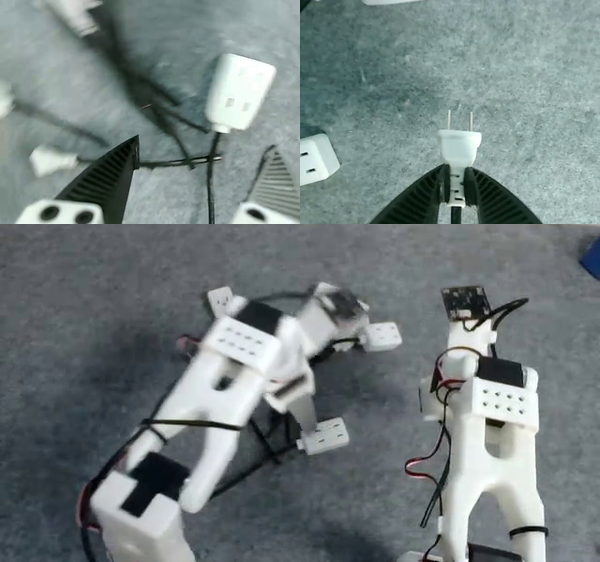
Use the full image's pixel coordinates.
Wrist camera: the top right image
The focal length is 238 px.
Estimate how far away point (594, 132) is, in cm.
19.3
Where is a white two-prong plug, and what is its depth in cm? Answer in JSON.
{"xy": [459, 146], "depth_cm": 12.9}
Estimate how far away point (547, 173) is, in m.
0.193
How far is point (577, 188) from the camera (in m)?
0.198
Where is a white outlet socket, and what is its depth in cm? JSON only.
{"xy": [315, 159], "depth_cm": 15.8}
